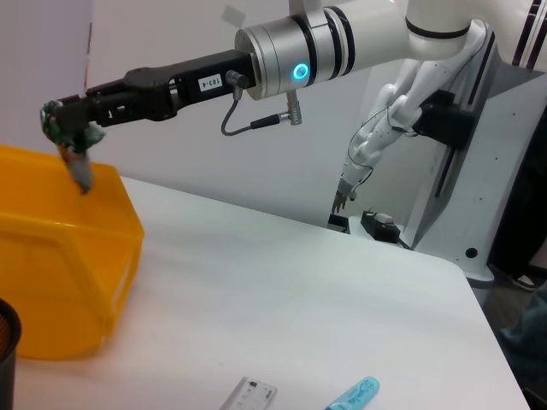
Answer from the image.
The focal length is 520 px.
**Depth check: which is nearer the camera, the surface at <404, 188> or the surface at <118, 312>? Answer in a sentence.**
The nearer one is the surface at <118, 312>.

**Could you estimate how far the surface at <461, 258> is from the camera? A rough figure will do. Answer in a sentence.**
I'd estimate 2066mm.

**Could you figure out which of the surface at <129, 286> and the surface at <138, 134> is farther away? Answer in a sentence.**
The surface at <138, 134>, it's more distant.

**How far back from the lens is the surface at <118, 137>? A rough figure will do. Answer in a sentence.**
The depth is 808mm.

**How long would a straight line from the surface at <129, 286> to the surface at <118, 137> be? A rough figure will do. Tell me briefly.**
406mm

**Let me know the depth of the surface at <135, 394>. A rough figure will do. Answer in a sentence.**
The surface at <135, 394> sits about 385mm away.

